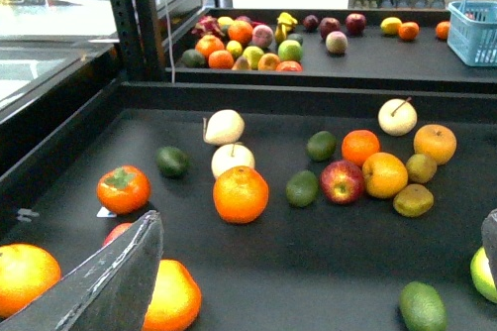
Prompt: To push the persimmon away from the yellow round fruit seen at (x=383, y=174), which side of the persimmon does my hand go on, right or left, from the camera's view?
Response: right

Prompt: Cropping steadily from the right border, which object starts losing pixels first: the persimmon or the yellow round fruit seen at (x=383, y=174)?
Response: the yellow round fruit

